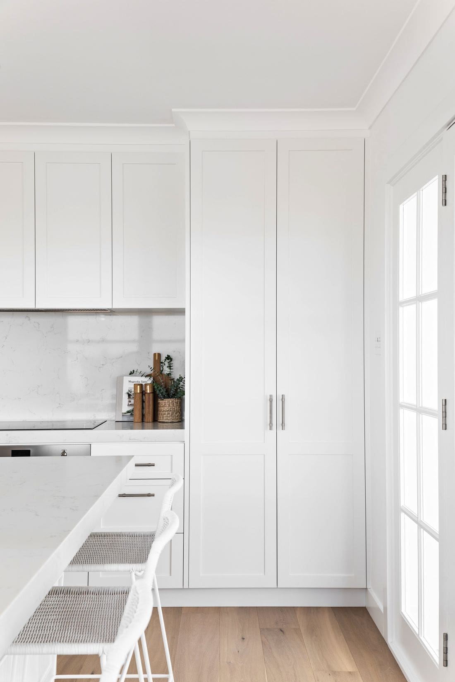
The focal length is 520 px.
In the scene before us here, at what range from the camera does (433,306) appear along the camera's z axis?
1.97m

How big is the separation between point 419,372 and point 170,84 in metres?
1.77

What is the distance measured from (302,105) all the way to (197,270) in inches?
40.0

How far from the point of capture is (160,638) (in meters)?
2.48

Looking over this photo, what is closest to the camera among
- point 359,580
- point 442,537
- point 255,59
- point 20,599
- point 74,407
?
point 20,599

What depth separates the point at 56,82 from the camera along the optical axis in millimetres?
2506

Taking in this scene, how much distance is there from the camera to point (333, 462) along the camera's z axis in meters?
2.80

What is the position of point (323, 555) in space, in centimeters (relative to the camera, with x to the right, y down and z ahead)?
(52, 115, 279)

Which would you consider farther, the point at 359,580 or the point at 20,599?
the point at 359,580

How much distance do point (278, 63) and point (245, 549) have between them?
2416 millimetres

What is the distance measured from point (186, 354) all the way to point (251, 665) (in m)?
1.50

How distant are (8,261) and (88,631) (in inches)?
91.1

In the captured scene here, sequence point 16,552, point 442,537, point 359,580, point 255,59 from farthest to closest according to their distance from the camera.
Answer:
point 359,580 > point 255,59 > point 442,537 > point 16,552

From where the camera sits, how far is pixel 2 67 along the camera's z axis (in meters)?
2.37

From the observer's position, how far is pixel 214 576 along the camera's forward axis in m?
2.80

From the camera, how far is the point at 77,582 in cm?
282

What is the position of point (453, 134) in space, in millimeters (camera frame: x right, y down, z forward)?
(770, -701, 1766)

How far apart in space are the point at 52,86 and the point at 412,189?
1.78 m

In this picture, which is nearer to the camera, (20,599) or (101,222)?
(20,599)

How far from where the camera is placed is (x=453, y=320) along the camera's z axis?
1.78 meters

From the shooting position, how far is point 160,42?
7.09 feet

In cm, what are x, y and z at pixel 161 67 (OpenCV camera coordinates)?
(-30, -124, 236)

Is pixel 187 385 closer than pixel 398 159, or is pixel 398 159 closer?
pixel 398 159
